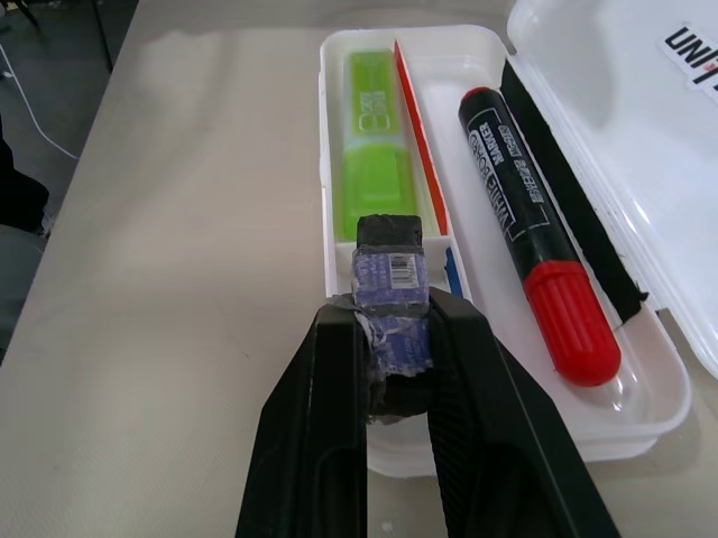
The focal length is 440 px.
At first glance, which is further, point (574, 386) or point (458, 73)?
point (458, 73)

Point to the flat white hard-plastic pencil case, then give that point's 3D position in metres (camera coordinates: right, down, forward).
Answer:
[628,135], at (0.107, -0.052, 0.169)

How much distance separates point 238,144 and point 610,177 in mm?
161

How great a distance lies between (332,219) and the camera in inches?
6.57

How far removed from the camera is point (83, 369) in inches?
5.81

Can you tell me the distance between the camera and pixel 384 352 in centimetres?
7.9

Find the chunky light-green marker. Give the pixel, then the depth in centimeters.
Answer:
(374,139), 17.5 centimeters

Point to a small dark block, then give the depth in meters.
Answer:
(393,280), 0.087 meters

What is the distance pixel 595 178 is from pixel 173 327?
16.6cm

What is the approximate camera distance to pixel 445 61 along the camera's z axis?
0.730 ft

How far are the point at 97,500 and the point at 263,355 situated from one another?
6.1 centimetres

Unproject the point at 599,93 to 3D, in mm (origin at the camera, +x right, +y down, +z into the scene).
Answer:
(102, -73, 182)

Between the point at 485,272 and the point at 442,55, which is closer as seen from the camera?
the point at 485,272

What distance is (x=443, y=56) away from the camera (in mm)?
221

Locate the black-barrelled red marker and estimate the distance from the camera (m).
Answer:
(536, 263), 0.140 m

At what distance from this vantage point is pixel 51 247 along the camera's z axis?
0.595ft

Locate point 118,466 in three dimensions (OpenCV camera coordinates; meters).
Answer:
(-0.069, 0.058, 0.128)

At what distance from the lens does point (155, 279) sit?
0.556 feet

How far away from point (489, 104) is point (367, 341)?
0.140m

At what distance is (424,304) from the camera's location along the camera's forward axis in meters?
0.084
